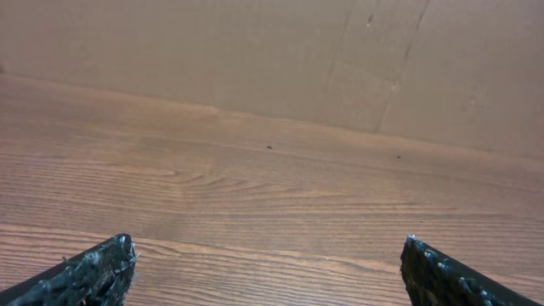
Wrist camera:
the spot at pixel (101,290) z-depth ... 80 millimeters
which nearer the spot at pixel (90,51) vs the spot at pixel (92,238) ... the spot at pixel (92,238)
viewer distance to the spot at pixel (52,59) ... 560 millimeters
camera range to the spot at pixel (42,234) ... 271 millimeters
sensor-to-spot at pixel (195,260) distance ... 276 millimeters
